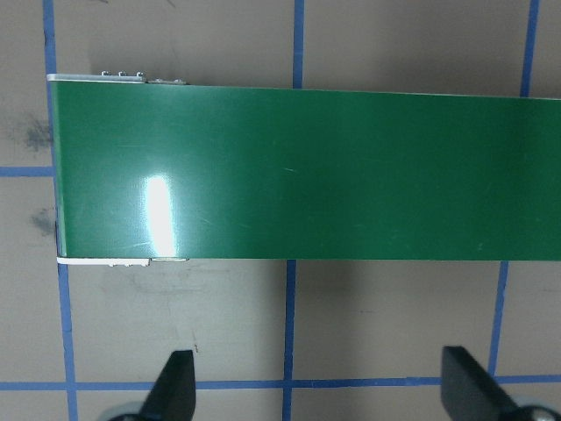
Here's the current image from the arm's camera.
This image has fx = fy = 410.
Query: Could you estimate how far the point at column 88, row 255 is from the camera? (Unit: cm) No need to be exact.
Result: around 36 cm
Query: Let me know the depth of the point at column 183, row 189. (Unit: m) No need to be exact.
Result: around 0.36 m
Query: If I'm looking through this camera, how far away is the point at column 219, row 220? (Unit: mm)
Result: around 363 mm
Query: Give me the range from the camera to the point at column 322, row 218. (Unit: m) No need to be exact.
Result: around 0.37 m
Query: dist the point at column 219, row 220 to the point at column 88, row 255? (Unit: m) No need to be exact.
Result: around 0.12 m
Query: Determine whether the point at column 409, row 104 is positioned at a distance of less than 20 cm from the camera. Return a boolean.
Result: false
